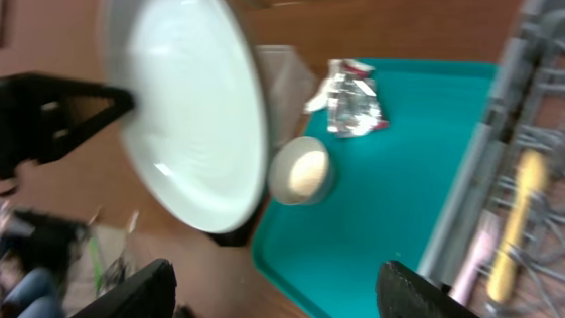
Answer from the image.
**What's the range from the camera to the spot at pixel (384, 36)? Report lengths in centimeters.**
58.7

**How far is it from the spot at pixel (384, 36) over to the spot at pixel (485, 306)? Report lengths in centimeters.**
44.7

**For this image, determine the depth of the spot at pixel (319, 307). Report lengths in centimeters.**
47.7

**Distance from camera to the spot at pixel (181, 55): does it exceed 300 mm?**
no

